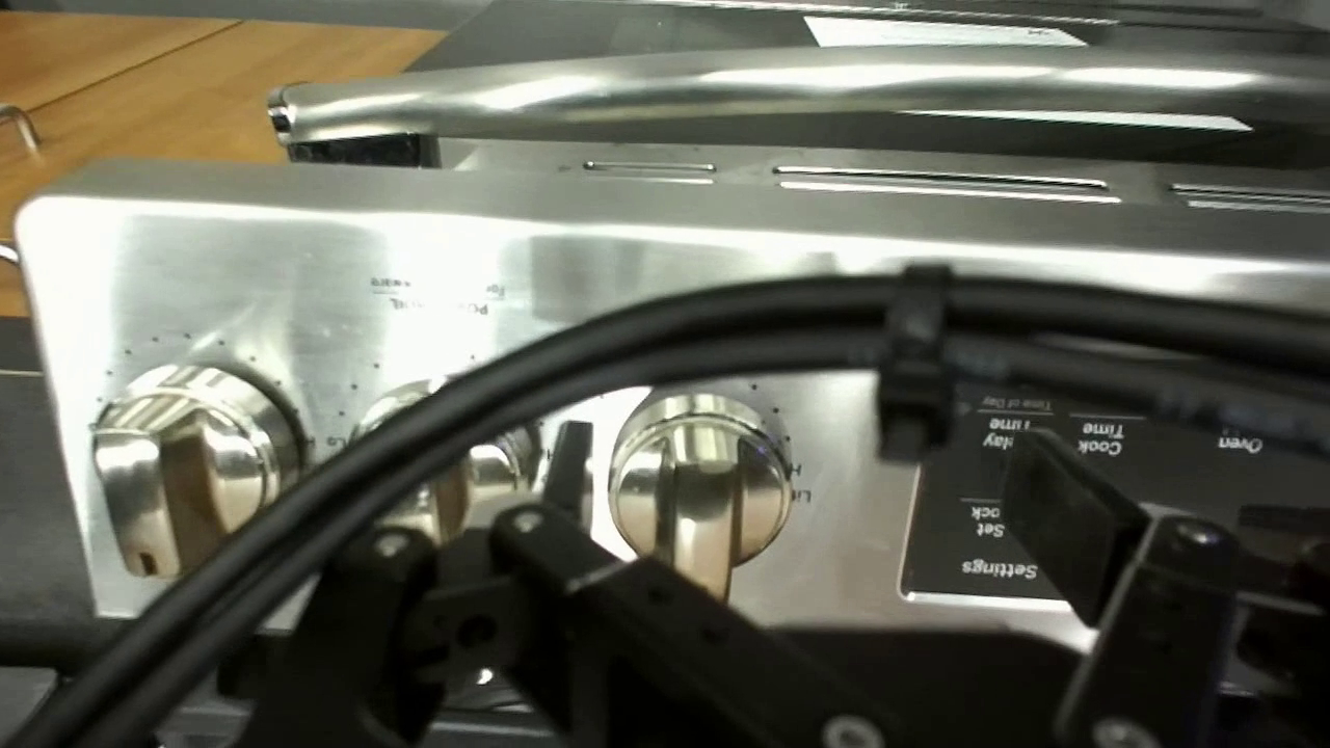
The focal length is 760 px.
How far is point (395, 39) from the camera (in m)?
0.894
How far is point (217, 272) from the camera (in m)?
0.204
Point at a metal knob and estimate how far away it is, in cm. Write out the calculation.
Location: (701, 488)
Opposite edges: (618, 438), (781, 529)
Span in the image = √((781 − 618)² + (529 − 438)²) = 187 px
Real span ≈ 5.1 cm
Distance = focal length × real span / span in the image = 760 × 5.1 / 187 = 20.7 cm
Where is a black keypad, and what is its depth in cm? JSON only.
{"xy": [956, 540], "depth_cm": 22.5}
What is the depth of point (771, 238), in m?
0.196
